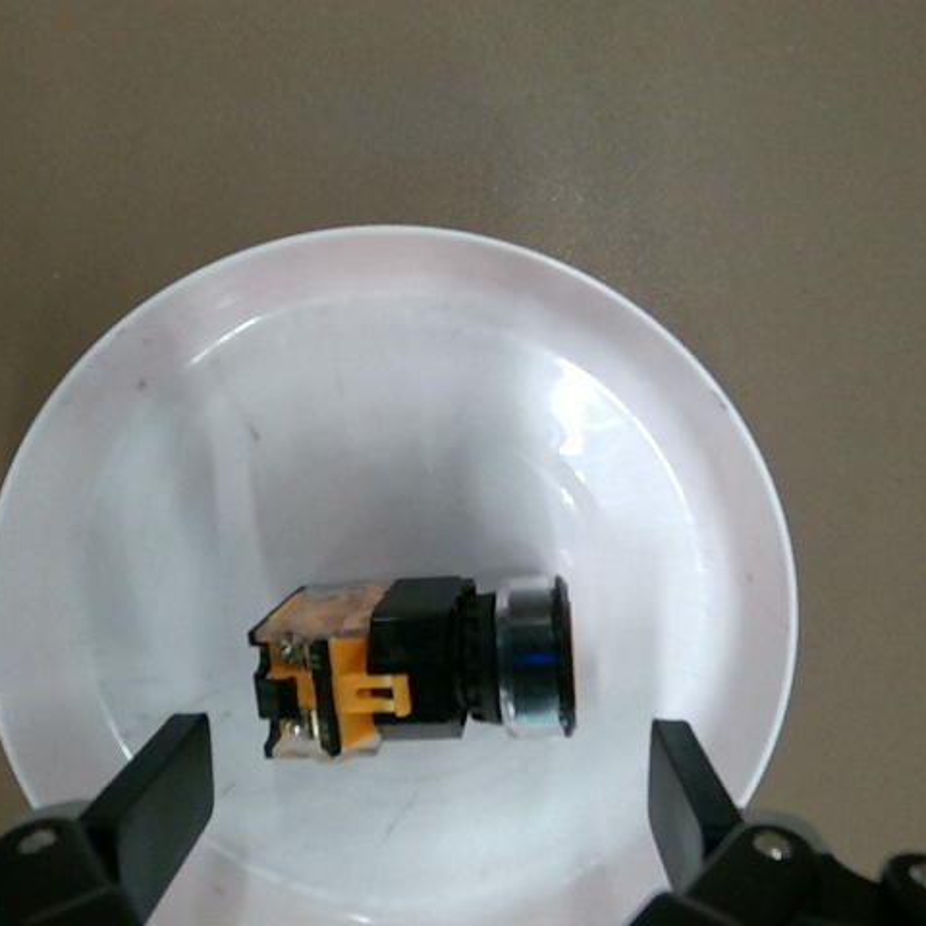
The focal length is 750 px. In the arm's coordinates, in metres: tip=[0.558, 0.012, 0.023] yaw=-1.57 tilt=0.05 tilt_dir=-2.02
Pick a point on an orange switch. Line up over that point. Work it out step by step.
Orange switch: at (415, 666)
Spot straight below the gripper: (437, 737)
Gap right in the picture ≈ -0.004 m
Gap up in the picture ≈ 0.020 m
Picture right, in the arm's axes = (cos(yaw), sin(yaw)) = (cos(-1.57), sin(-1.57)) = (0.001, -1.000)
Picture up, in the arm's axes = (-sin(yaw), cos(yaw)) = (1.000, 0.001)
Move = gap right × picture right + gap up × picture up = -0.004 × (0.001, -1.000) + 0.020 × (1.000, 0.001) = (0.020, 0.004) m
New position = tip + move = (0.558, 0.012) + (0.020, 0.004) = (0.578, 0.016) m
Distance to move = √(0.020² + 0.004²) = 0.02040 m
Lined up before moving (within 0.02 m)? 0.02040 ≥ 0.02, so no
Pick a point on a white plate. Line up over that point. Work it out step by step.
White plate: at (118, 444)
Spot straight below the gripper: (437, 737)
Gap right in the picture ≈ -0.074 m
Gap up in the picture ≈ 0.064 m
Picture right, in the arm's axes = (cos(yaw), sin(yaw)) = (cos(-1.57), sin(-1.57)) = (0.001, -1.000)
Picture up, in the arm's axes = (-sin(yaw), cos(yaw)) = (1.000, 0.001)
Move = gap right × picture right + gap up × picture up = -0.074 × (0.001, -1.000) + 0.064 × (1.000, 0.001) = (0.064, 0.074) m
New position = tip + move = (0.558, 0.012) + (0.064, 0.074) = (0.622, 0.086) m
Distance to move = √(0.064² + 0.074²) = 0.098 m
Lined up before moving (within 0.02 m)? 0.098 ≥ 0.02, so no
